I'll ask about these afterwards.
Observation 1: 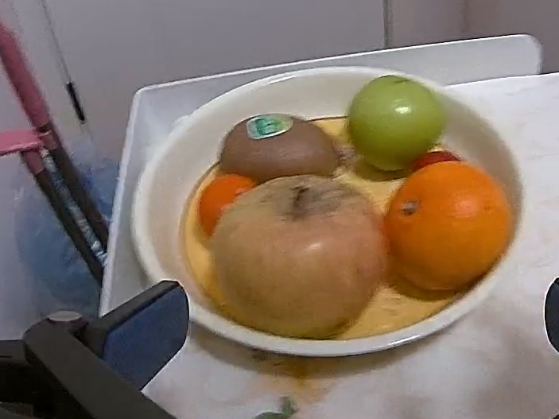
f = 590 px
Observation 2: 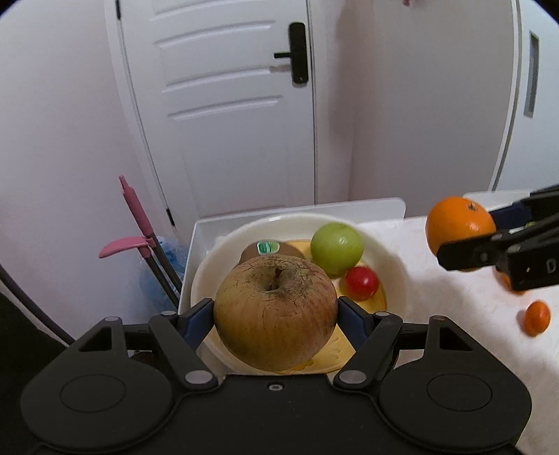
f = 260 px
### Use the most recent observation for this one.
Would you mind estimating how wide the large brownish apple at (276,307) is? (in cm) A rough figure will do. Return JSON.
{"value_cm": 6}

